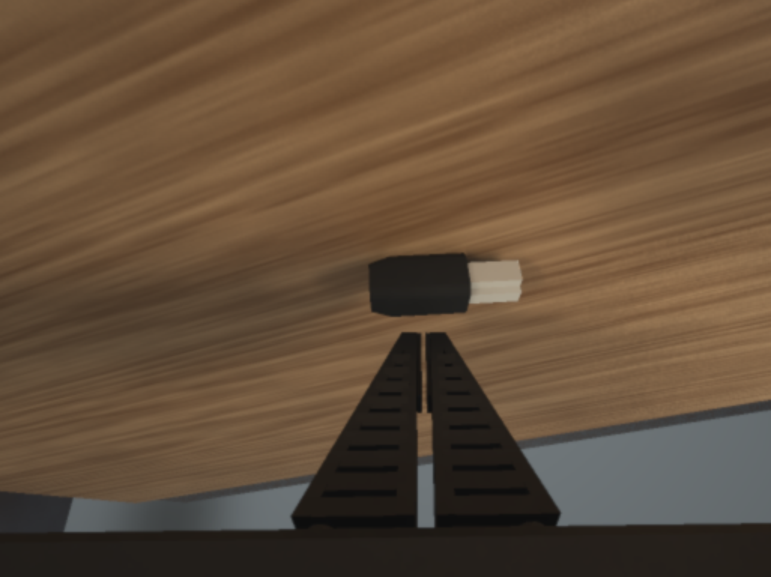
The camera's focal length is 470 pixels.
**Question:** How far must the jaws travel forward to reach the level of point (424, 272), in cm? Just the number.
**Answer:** 0.7

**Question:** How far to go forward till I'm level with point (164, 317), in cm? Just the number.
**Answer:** 1.8

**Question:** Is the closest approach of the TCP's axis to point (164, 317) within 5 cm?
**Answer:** No

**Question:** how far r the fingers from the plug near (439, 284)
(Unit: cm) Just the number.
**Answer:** 1.9

